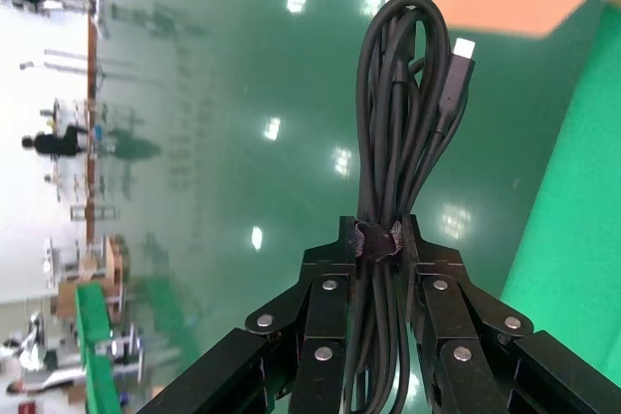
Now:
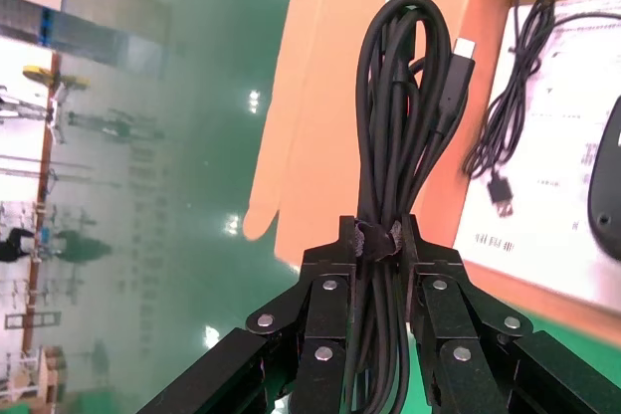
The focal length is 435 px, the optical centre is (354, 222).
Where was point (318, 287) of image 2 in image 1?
on the gripper
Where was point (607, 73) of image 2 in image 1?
out of view
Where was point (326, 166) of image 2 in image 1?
out of view
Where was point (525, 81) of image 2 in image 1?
out of view
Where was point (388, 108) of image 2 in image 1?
moved
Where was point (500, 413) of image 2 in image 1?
on the gripper
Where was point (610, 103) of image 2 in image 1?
out of view
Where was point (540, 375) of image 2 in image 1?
on the gripper
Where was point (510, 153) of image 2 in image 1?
out of view
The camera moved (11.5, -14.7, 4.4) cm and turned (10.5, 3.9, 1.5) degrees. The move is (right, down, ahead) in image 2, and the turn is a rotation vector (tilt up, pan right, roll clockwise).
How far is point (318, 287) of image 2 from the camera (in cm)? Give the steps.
Match in image 1: it moves with the camera, so can't triangulate
Depth by eye ≈ 12.0 cm
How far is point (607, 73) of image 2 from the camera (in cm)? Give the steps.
Match in image 1: out of view, so can't triangulate
Depth by eye ≈ 27.6 cm
